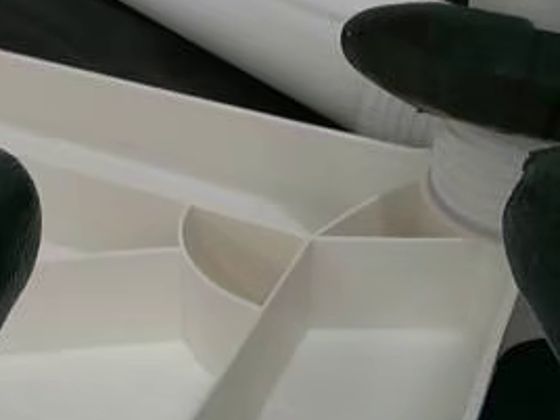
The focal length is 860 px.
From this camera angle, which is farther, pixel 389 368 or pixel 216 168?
pixel 216 168

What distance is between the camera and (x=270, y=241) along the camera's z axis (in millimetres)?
225

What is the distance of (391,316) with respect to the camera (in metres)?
0.220

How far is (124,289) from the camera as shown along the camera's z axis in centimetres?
22.4

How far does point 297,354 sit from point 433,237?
4.9 centimetres

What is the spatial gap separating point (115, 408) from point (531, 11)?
13.3 centimetres

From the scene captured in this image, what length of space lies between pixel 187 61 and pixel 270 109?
0.053 meters

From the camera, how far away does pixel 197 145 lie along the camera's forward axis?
0.884 ft

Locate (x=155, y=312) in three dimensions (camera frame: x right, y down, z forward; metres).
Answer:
(-0.033, 0.027, 0.227)

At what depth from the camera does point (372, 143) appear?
245 millimetres

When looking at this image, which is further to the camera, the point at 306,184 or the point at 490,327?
the point at 306,184

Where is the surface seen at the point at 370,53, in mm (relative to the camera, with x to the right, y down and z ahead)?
(21, -38, 201)

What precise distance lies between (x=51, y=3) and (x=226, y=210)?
0.656ft

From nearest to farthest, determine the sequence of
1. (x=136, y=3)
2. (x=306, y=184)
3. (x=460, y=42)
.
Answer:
(x=460, y=42), (x=306, y=184), (x=136, y=3)

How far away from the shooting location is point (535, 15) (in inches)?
7.04

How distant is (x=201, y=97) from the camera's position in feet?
1.080

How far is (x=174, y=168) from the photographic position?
0.904 ft

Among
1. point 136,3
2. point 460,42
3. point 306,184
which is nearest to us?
point 460,42

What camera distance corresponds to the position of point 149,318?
227 mm

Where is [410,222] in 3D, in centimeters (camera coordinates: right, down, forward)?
(3.5, 0.3, 23.6)

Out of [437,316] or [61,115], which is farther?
[61,115]

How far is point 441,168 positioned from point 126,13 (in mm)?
218
